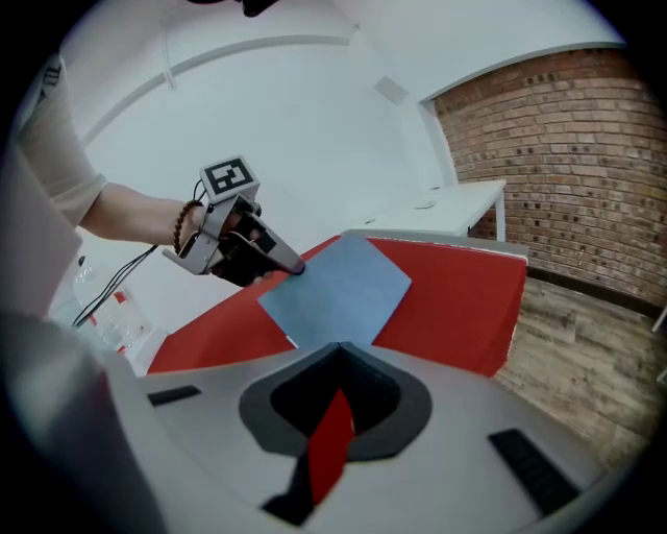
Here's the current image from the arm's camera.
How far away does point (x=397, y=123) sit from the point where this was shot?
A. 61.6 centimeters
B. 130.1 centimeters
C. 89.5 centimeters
C. 89.5 centimeters
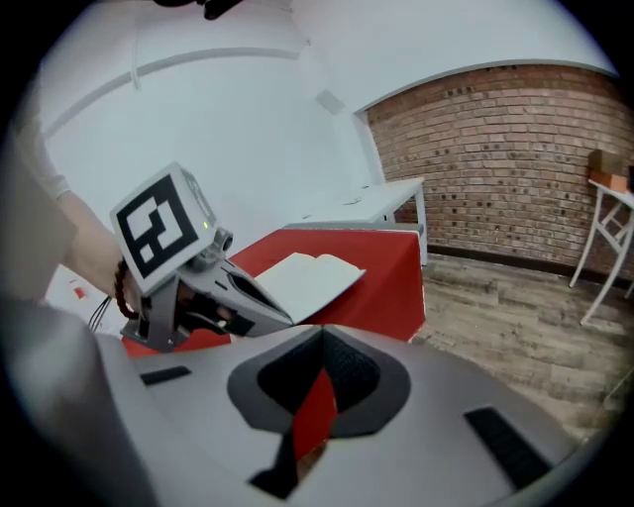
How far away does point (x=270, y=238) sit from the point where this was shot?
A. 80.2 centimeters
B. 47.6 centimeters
A. 80.2 centimeters
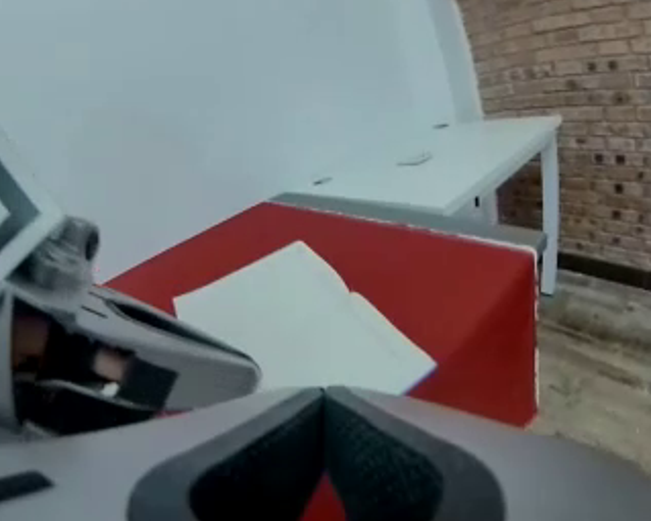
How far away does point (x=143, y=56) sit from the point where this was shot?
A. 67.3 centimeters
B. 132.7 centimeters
A. 67.3 centimeters
